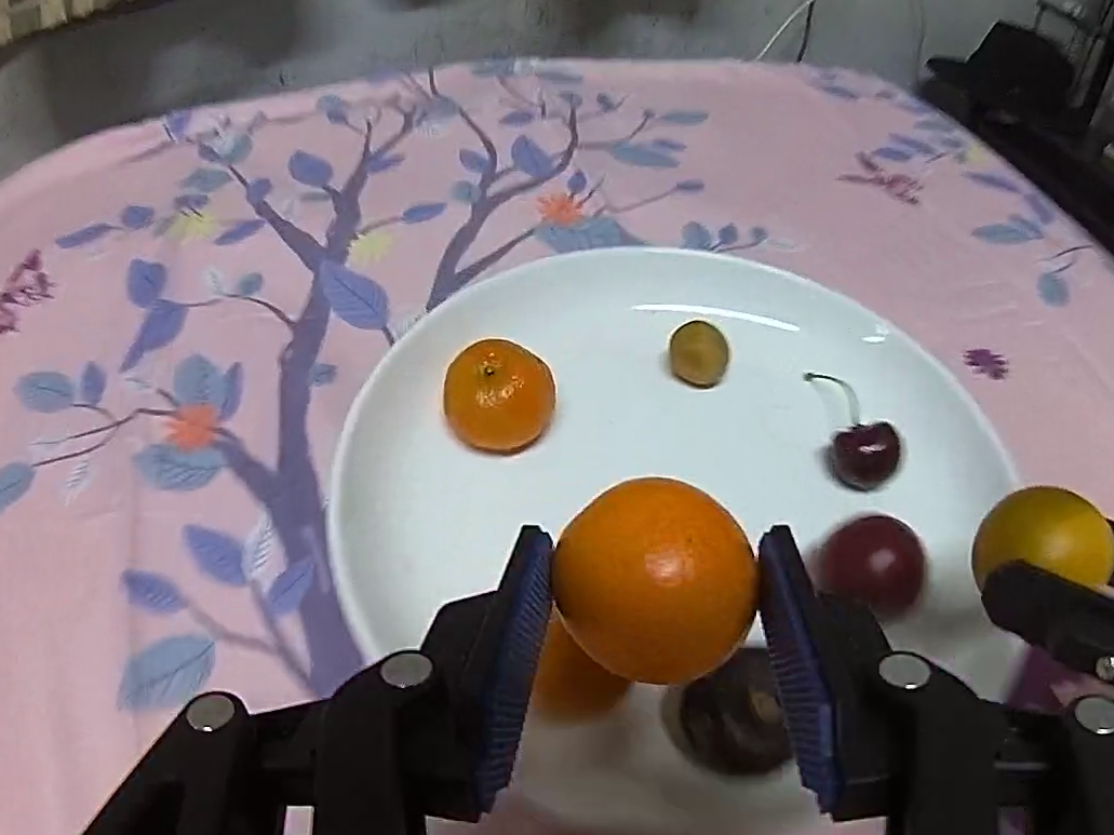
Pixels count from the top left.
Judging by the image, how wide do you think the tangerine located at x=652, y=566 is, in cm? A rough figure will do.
4 cm.
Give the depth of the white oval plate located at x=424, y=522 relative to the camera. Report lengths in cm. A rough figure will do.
22 cm.
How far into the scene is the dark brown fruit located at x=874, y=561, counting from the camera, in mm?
198 mm.
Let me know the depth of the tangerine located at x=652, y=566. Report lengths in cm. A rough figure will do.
11 cm.
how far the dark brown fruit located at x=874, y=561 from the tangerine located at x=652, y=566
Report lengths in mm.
116 mm.
